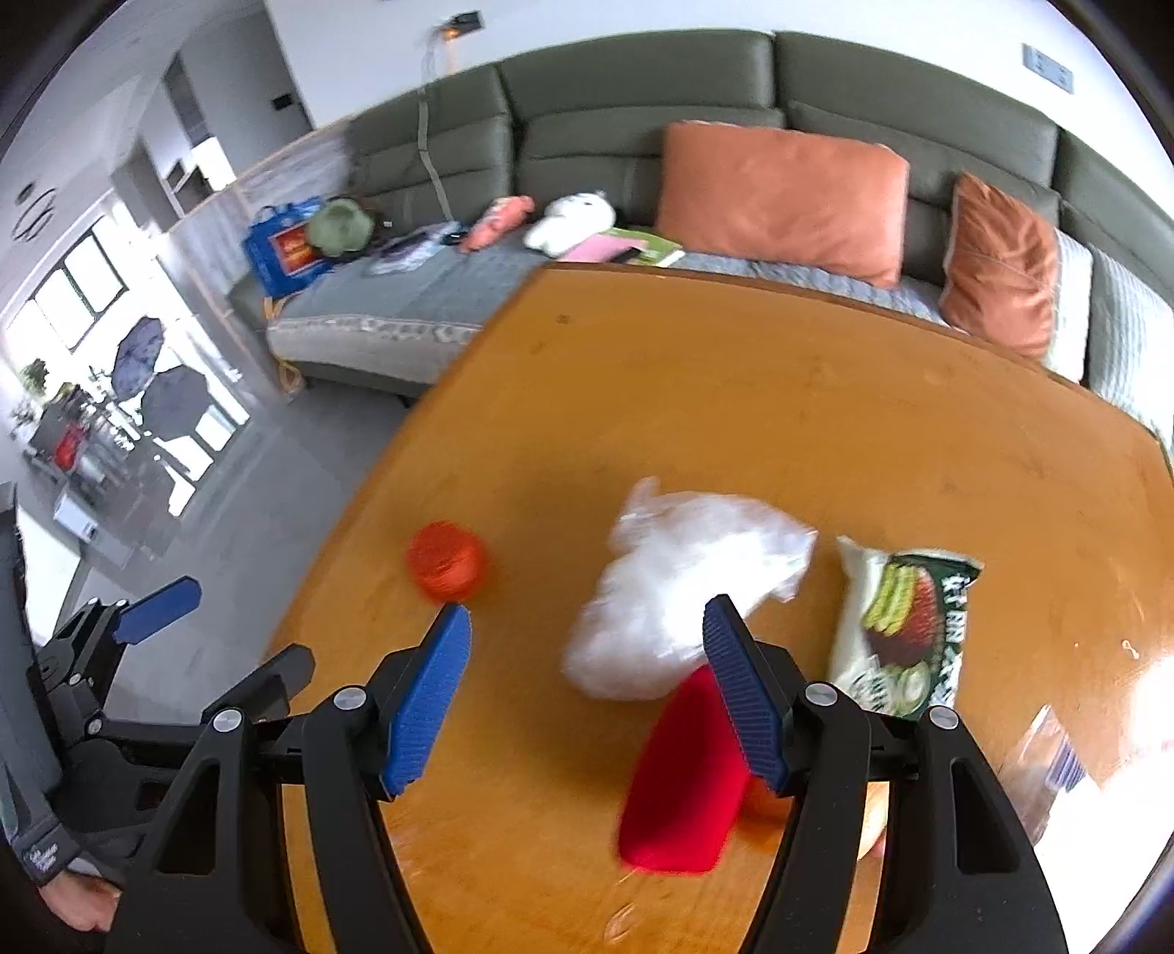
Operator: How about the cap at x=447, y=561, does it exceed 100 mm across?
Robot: No.
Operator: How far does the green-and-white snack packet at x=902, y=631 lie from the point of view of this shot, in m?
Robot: 0.147 m.
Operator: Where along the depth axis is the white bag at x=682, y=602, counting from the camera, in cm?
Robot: 15.9 cm.
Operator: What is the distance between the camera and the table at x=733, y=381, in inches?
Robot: 10.9 in.
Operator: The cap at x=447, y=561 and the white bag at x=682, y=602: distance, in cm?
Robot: 11.1 cm.
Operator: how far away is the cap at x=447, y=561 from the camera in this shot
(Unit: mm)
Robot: 206 mm.
